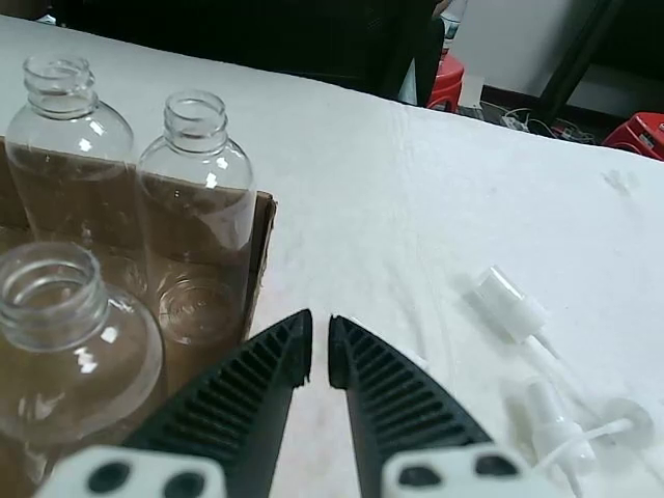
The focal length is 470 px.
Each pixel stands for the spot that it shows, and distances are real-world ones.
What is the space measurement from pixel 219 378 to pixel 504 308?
0.617 feet

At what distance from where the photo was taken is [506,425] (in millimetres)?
219

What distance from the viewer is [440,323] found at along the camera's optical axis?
253 millimetres

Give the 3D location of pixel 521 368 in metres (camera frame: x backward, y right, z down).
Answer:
(-0.243, 0.093, 0.062)

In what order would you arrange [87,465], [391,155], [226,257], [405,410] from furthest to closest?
[391,155] > [226,257] > [405,410] > [87,465]

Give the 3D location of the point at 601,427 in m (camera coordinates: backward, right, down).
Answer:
(-0.209, 0.116, 0.080)

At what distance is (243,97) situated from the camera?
0.362 m

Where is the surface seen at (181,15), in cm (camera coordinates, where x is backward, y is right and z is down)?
(-50.8, -17.3, -25.4)

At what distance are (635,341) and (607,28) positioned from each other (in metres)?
1.739

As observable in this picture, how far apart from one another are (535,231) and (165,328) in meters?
0.248

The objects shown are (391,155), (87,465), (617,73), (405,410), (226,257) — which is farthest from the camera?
(617,73)

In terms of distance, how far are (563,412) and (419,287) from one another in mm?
94

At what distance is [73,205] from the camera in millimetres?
166

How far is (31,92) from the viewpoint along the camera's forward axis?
14.4cm

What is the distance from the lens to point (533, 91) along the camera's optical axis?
1.941 m

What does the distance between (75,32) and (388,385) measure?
40.5 centimetres

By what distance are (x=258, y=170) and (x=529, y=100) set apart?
193.4 cm

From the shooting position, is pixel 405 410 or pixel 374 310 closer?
pixel 405 410

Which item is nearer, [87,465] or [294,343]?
[87,465]

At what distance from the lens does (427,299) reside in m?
0.262

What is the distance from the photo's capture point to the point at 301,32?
0.529 m

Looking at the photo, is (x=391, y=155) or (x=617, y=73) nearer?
(x=391, y=155)

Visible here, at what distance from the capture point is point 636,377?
25.6 centimetres
